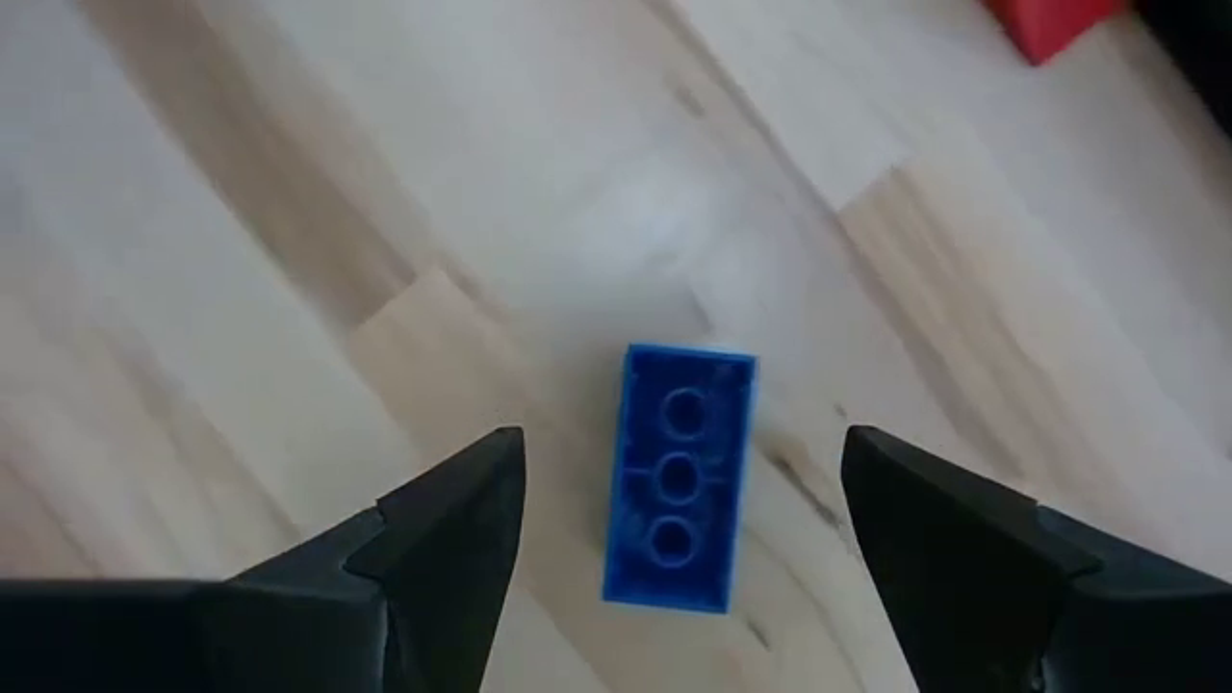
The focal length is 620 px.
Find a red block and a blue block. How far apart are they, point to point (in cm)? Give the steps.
Red block: at (1042, 27), depth ≈ 15.9 cm
Blue block: at (682, 441), depth ≈ 14.7 cm
Gap across the image ≈ 14.1 cm
Depth gap = 15.9 - 14.7 = 1.2 cm
Distance = √(gap across the image² + depth gap²) = √(14.1² + 1.2²) = 14.2 cm
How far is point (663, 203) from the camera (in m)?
0.169
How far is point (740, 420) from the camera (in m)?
0.147
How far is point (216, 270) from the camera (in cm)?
17.4
